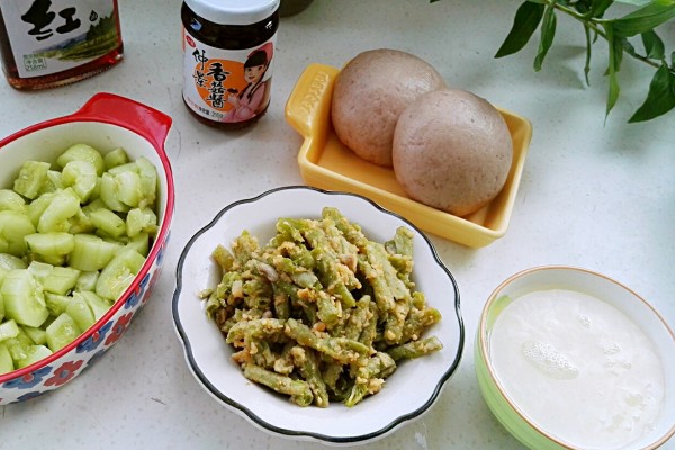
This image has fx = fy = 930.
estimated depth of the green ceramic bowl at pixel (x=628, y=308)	0.530 metres
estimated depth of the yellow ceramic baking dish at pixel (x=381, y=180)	0.653 metres
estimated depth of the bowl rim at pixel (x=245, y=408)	0.482 metres
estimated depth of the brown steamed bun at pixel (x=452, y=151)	0.598 metres
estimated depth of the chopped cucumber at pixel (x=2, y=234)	0.540 metres
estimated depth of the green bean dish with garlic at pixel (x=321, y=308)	0.510 metres
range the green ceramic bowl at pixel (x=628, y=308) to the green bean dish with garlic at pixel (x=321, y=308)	0.178 metres
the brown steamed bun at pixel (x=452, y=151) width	0.079 metres
